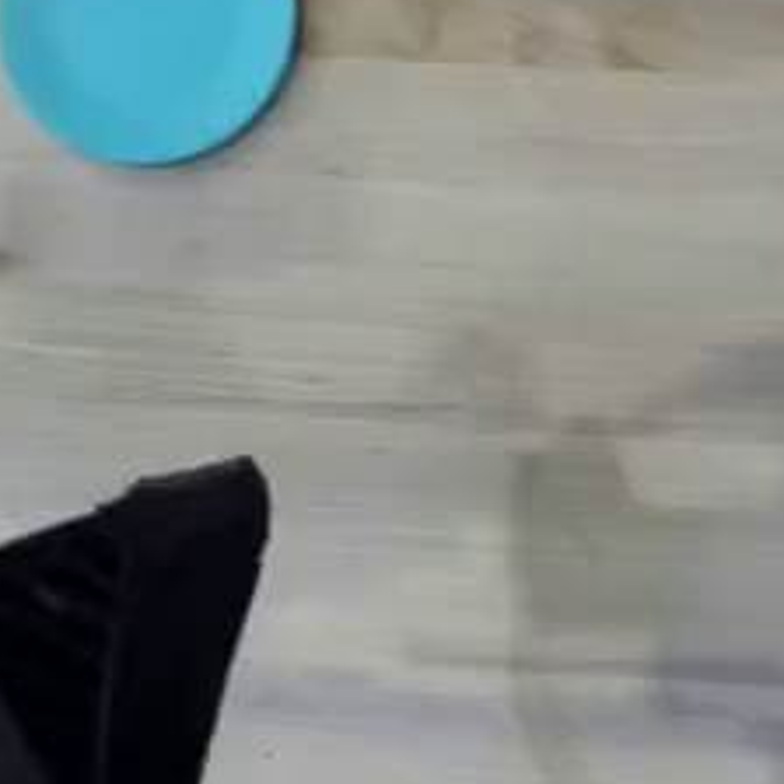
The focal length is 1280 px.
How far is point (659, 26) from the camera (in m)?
0.48
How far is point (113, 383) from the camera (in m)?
0.49
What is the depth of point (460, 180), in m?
0.48
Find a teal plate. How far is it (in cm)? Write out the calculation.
Position in the image: (148, 12)
Edge pixels: (1, 15), (295, 15)
Apparent span = 295 - 1 = 294 px
Real span ≈ 11.3 cm
Depth = focal length · real span / apparent span = 1280 · 11.3 / 294 = 49.2 cm
